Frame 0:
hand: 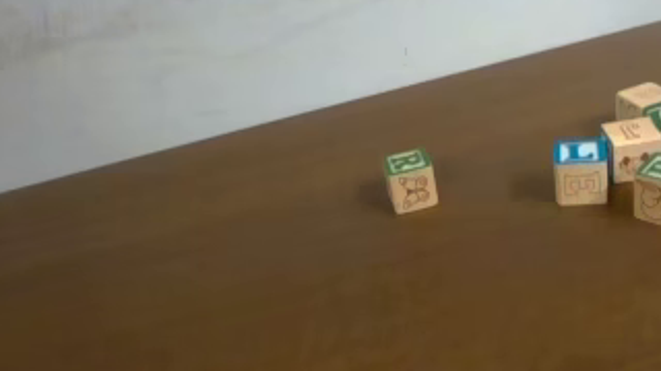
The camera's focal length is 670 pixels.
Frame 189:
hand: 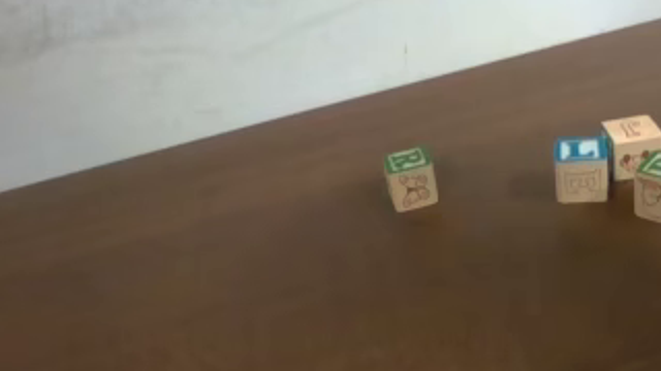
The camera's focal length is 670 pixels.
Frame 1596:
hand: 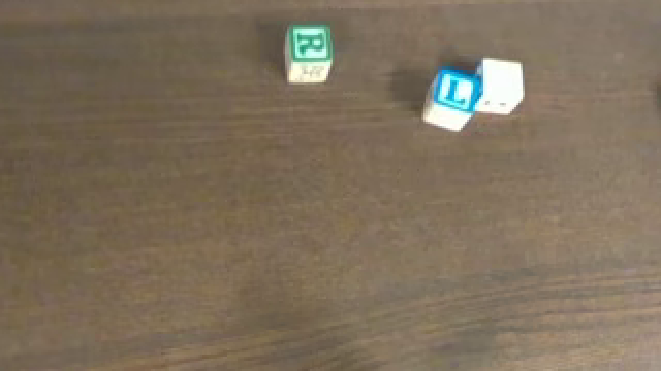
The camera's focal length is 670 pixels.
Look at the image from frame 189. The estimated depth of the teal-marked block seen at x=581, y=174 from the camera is 40.5 cm.
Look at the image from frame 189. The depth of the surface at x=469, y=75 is 62.1 cm.
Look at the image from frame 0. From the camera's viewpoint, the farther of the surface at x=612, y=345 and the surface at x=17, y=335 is the surface at x=17, y=335.
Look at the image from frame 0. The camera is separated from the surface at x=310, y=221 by 47.0 cm.
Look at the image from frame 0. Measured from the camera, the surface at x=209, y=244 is 47.4 cm away.
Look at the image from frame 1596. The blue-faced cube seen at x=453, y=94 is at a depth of 48.2 cm.
